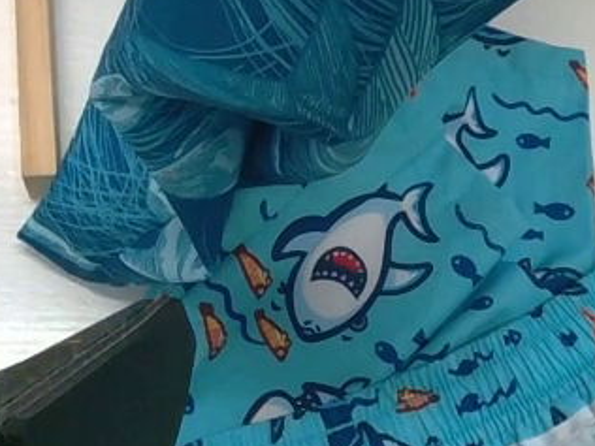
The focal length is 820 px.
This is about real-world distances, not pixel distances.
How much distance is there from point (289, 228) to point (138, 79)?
158 millimetres

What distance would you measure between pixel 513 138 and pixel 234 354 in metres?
0.17

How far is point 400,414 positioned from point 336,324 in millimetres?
45

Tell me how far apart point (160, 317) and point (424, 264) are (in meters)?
0.22

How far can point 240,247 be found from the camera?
0.31m

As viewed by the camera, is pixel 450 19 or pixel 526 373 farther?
pixel 526 373

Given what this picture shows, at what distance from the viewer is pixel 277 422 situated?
314 mm

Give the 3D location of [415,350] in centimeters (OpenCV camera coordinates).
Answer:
(4.9, 5.2, 33.0)

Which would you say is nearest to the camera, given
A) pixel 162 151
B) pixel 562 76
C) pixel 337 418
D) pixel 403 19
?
pixel 403 19

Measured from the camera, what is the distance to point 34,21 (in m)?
0.35

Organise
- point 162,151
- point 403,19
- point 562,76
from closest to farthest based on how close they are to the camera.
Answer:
point 403,19 < point 162,151 < point 562,76

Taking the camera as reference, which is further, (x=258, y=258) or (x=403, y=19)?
(x=258, y=258)

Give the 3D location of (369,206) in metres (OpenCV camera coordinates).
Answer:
(0.031, -0.007, 0.344)

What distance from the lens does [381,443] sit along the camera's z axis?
0.31 metres

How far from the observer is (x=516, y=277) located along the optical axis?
1.098 ft

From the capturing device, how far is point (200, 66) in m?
0.15

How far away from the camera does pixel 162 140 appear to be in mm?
223

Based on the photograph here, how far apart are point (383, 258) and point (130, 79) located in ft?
0.62

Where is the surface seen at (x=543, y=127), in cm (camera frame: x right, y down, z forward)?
(11.9, -4.7, 38.3)

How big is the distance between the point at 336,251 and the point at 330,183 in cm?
2.9

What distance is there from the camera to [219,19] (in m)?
0.14

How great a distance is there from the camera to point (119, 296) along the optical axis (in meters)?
0.33

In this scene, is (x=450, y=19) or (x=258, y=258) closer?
(x=450, y=19)
